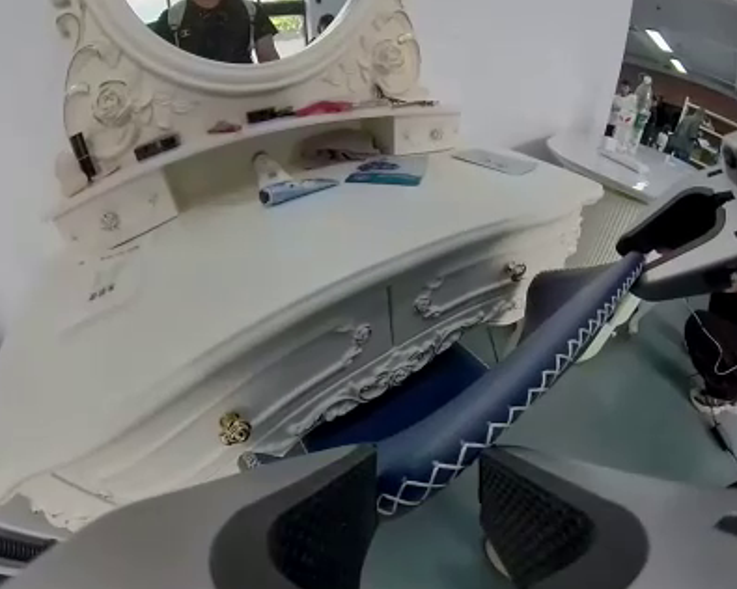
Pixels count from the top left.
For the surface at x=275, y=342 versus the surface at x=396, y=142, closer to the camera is the surface at x=275, y=342.
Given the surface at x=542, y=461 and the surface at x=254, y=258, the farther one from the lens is the surface at x=254, y=258.
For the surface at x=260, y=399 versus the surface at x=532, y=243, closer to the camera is the surface at x=260, y=399.
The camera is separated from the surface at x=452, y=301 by 0.366 m.
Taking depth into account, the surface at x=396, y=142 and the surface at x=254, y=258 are 0.368 m apart.
